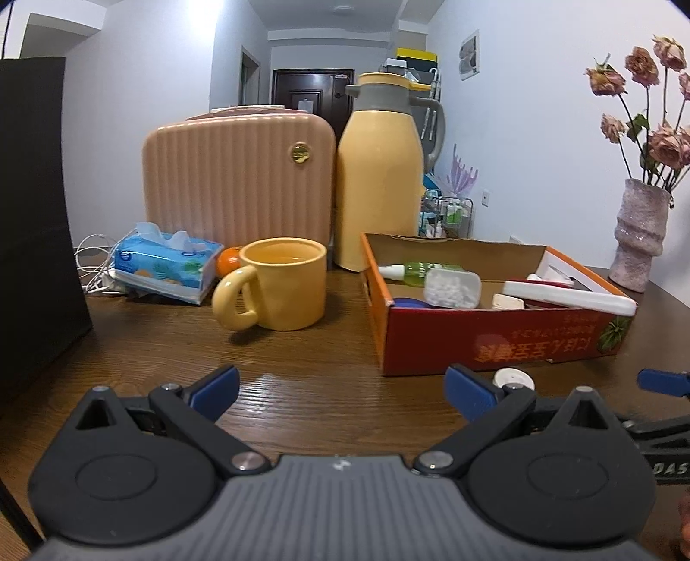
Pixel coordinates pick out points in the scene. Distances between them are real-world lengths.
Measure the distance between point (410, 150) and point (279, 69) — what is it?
456.4 centimetres

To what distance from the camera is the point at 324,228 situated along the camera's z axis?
0.470 m

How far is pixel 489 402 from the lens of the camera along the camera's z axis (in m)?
0.100

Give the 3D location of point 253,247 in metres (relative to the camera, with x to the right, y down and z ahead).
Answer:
(-0.104, -0.047, 0.364)

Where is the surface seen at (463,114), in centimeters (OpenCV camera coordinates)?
(88.8, -127.9, 201.4)

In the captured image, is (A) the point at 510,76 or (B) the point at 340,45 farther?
(B) the point at 340,45

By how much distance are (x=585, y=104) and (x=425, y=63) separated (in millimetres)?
2222

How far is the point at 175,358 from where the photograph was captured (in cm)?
28.0

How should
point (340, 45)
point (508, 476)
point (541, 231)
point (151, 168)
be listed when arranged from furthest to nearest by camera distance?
point (340, 45)
point (541, 231)
point (151, 168)
point (508, 476)

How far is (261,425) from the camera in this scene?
0.717ft

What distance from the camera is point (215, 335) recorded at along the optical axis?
320mm

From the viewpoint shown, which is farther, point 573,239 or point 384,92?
point 573,239

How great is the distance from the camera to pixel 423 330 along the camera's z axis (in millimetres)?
254

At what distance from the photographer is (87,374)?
0.234 metres

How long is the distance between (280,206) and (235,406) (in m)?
0.299

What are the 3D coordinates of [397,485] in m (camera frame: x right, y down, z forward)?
(0.010, 0.037, 0.051)

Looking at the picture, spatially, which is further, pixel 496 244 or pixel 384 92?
pixel 496 244

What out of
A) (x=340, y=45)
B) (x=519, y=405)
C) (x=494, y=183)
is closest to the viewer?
(x=519, y=405)

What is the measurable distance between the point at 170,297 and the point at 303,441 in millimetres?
287

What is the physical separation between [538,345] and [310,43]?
15.989 ft

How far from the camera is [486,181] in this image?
1.754 metres

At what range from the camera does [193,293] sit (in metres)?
0.366

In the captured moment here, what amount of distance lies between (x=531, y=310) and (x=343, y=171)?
324 millimetres
